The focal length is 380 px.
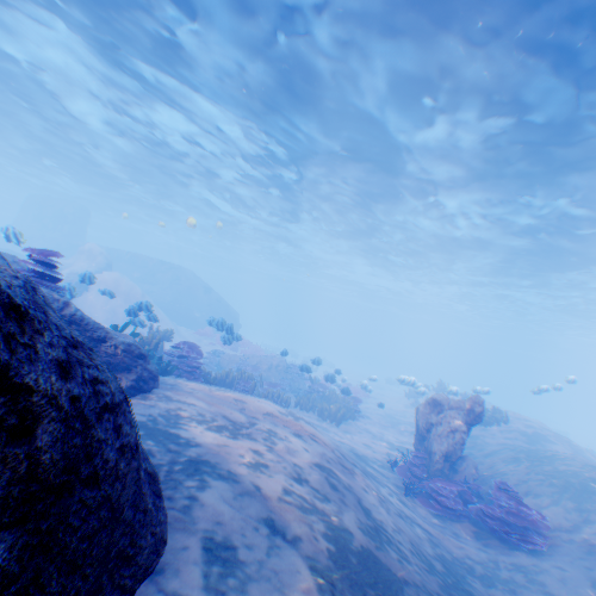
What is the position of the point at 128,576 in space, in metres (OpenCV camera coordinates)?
(-0.92, 1.51, 1.90)

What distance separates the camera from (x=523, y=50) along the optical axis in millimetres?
11819

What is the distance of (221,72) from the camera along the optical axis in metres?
15.7

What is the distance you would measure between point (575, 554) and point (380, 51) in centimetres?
1417

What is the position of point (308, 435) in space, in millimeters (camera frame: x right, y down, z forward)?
(175, 2801, 7580)

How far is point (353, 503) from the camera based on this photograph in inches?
223

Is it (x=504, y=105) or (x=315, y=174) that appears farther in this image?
(x=315, y=174)

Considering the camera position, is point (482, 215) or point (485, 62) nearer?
point (485, 62)

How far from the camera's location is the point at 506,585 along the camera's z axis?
6.65 meters

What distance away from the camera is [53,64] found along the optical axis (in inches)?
707

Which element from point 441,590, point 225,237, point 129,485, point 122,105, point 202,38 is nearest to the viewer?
point 129,485

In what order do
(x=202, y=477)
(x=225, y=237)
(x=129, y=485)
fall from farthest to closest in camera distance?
1. (x=225, y=237)
2. (x=202, y=477)
3. (x=129, y=485)

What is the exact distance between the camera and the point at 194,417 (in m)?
6.29

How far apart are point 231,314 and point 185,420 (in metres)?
31.0

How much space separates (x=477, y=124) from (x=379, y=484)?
13.6m

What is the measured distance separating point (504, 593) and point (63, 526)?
7.84 m

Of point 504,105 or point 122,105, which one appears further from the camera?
point 122,105

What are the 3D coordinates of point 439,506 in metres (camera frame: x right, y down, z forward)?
(3.42, 5.14, 9.40)

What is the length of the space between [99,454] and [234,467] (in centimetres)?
351

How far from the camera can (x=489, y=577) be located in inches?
270

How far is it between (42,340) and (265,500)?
3729 mm

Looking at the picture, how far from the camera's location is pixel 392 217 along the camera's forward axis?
2764cm

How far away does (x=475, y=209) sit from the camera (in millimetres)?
23117
